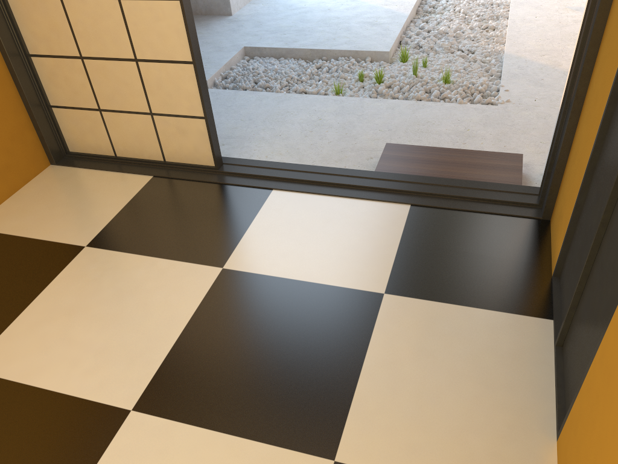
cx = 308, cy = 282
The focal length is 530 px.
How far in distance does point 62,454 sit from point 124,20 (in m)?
1.83

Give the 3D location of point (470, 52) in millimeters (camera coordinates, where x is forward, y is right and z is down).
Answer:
(4150, 1257, -1791)

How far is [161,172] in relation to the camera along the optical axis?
276 cm

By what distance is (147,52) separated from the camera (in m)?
2.41

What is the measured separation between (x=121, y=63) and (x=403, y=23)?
2.86 metres

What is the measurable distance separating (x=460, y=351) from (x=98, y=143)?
7.19 feet

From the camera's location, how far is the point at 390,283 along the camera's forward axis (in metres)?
2.02

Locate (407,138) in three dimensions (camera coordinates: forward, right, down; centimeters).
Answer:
(313, 58, -85)

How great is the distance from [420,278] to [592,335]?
74cm

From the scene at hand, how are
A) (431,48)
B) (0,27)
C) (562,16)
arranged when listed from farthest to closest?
(562,16), (431,48), (0,27)

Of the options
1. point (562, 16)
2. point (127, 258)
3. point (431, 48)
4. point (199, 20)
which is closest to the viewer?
point (127, 258)

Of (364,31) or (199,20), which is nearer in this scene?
(364,31)

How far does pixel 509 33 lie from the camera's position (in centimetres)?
430

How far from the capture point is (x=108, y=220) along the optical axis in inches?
97.5

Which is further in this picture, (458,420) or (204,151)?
(204,151)

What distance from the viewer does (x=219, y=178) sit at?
267 cm

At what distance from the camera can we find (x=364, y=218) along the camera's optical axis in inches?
92.4

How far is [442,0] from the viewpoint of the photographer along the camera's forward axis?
5.21 metres

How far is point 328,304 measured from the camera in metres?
1.96

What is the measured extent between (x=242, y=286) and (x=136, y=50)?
1240mm

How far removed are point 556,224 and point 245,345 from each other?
1282 mm

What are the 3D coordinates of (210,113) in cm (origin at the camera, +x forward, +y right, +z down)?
(255, -47, -80)
